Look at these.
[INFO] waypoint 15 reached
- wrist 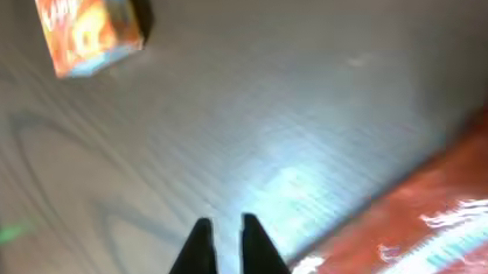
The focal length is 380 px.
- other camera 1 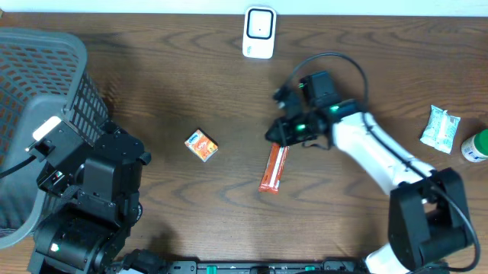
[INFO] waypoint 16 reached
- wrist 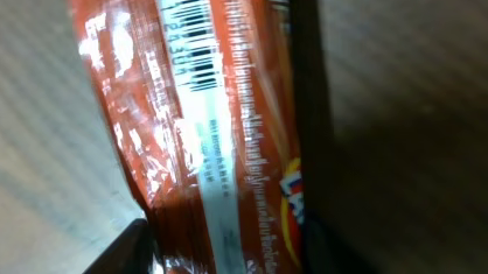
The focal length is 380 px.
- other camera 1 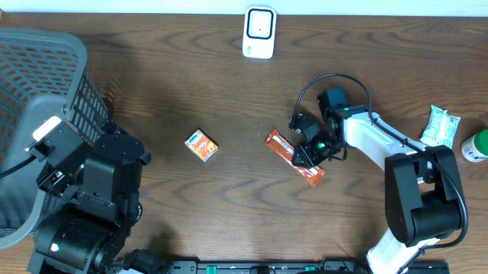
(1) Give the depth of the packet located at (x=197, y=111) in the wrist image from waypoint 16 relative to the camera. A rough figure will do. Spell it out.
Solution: seventy-five millimetres
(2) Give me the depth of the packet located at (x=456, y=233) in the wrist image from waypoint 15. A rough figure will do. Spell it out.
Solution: one hundred forty-one millimetres
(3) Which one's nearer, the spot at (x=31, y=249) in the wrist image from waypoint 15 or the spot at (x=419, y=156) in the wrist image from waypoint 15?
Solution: the spot at (x=419, y=156) in the wrist image from waypoint 15
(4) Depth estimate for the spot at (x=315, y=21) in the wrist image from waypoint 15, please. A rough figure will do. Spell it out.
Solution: one hundred sixty-six millimetres
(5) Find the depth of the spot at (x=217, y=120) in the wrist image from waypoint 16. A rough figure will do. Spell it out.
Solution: seventy-five millimetres
